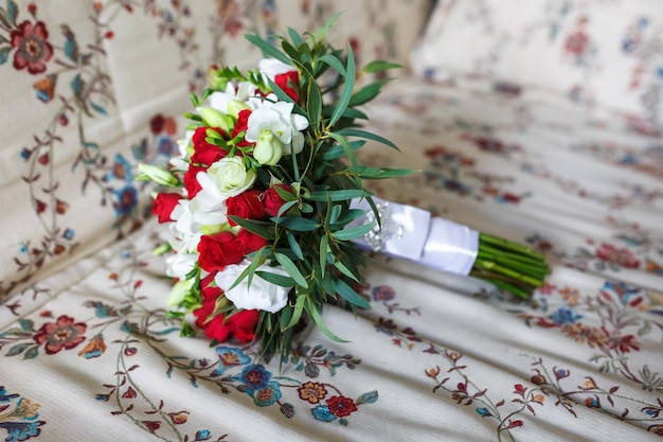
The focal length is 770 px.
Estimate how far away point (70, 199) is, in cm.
61.3
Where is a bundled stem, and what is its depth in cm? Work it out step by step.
Pixel: (509, 265)
Endpoints: (478, 251), (542, 281)
Span in pixels = √((542 - 478)² + (281 - 251)²) = 71 px
Actual span ≈ 5.6 cm
Depth = focal length × actual span / span in pixels = 770 × 5.6 / 71 = 60.7 cm
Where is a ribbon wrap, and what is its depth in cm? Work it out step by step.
Pixel: (417, 236)
Endpoints: (351, 206), (476, 255)
Span in pixels = √((476 - 351)² + (255 - 206)²) = 134 px
Actual span ≈ 10.3 cm
Depth = focal length × actual span / span in pixels = 770 × 10.3 / 134 = 59.2 cm
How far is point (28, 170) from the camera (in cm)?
57.7
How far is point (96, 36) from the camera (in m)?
0.61
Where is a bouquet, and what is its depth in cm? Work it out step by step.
Pixel: (288, 198)
Endpoints: (186, 135), (526, 294)
Span in pixels = √((526 - 186)² + (294 - 135)²) = 375 px
Actual span ≈ 24.6 cm
Depth = focal length × actual span / span in pixels = 770 × 24.6 / 375 = 50.5 cm
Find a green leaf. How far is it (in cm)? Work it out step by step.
Pixel: (345, 88)
Endpoints: (333, 125), (352, 48)
Span in pixels = √((352 - 333)² + (125 - 48)²) = 79 px
Actual span ≈ 5.2 cm
Depth = focal length × actual span / span in pixels = 770 × 5.2 / 79 = 50.7 cm
